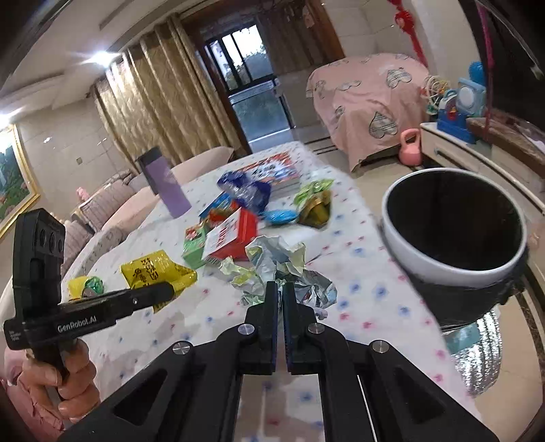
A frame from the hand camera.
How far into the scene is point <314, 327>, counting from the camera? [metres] Roughly 0.077 m from the viewpoint.
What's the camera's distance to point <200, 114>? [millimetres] Looks like 1952 mm.
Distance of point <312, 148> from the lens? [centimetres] 218.3 cm or so.
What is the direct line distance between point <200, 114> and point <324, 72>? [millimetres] 1385 mm
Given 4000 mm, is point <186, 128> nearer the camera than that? Yes
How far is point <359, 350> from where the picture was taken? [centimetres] That's 6.7 cm.
